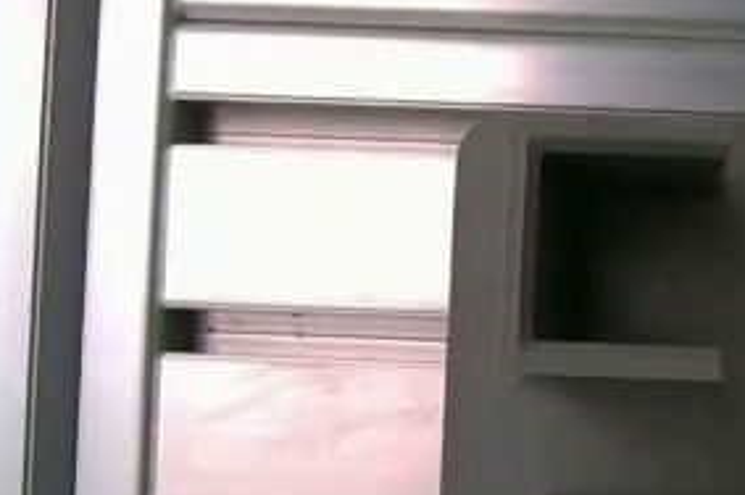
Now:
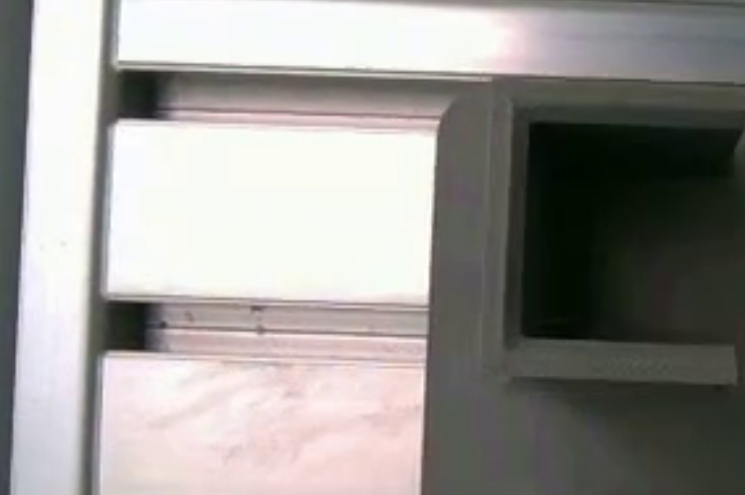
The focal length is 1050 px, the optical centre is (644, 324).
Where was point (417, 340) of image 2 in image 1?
[439, 344]
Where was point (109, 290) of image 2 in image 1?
[165, 298]
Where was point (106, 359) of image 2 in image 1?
[163, 360]
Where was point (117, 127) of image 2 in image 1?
[172, 151]
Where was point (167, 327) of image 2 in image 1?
[215, 331]
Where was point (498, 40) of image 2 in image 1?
[516, 73]
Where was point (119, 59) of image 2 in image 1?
[175, 89]
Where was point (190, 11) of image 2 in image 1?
[238, 48]
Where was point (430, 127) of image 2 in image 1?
[450, 152]
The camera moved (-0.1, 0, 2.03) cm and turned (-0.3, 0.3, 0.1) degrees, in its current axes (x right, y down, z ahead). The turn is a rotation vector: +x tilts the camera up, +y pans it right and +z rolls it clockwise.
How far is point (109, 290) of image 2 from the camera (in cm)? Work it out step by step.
In image 1: (165, 298)
Lens distortion: small
With the camera's turn undone = (165, 298) rotated by (0.3, -0.3, -0.1) degrees = (158, 293)
Shift in x = 158 − 109 = 49 px
Pixels from centre = 158 − 644 = -486 px
Depth = (focal length × move right − pixels from centre × move ahead) / shift = (1050 × (-0.1) − (-486) × 2.03) / 49 = (-105 − (-986.58)) / 49 = 881.58 / 49 = 18.0 cm
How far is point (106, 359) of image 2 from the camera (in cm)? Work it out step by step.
In image 1: (163, 360)
Lens distortion: small
With the camera's turn undone = (163, 360) rotated by (0.3, -0.3, -0.1) degrees = (156, 355)
Shift in x = 156 − 106 = 50 px
Pixels from centre = 156 − 644 = -488 px
Depth = (focal length × move right − pixels from centre × move ahead) / shift = (1050 × (-0.1) − (-488) × 2.03) / 50 = (-105 − (-990.64)) / 50 = 885.64 / 50 = 17.7 cm
